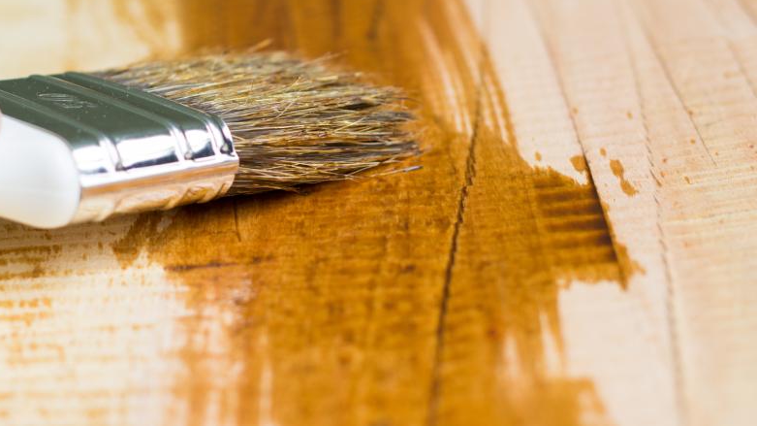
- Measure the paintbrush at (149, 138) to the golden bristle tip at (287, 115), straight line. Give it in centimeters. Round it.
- 4 cm
